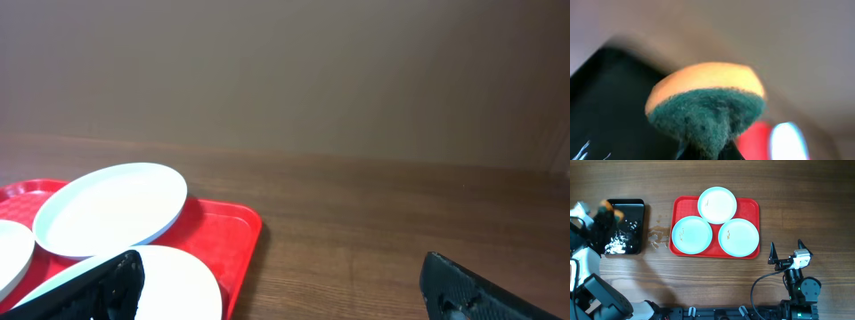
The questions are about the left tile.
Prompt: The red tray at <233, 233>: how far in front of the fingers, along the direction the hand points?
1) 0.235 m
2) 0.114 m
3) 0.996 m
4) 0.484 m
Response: 1

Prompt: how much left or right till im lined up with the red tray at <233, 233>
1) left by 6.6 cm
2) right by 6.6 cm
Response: 1

